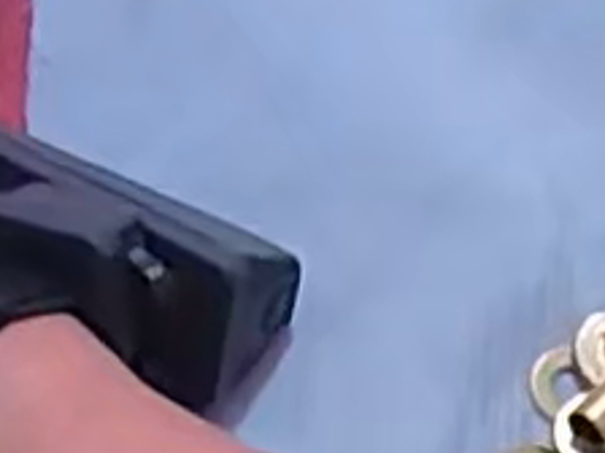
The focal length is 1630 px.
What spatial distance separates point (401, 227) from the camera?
1.104 feet

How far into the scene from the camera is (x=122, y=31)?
0.353 meters

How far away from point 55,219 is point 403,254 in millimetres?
74

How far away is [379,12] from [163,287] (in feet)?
0.301

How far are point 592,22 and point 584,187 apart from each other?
0.138 feet

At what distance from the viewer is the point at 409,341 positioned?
32.7 centimetres

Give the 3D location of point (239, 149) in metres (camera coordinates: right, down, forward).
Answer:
(-0.013, -0.016, 0.342)

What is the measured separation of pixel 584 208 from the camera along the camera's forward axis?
0.341m

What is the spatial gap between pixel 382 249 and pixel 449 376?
3.0 cm

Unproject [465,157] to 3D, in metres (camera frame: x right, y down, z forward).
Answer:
(0.034, -0.015, 0.343)

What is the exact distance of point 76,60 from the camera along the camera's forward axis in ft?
1.146

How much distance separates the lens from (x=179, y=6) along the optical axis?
1.164 feet

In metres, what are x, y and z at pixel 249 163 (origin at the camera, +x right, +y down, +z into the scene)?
(-0.011, -0.013, 0.341)

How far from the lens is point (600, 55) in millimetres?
358

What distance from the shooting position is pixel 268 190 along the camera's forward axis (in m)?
0.339

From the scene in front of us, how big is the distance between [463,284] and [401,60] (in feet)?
0.173

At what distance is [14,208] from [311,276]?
0.207 ft

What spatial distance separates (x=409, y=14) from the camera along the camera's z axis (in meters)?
0.356
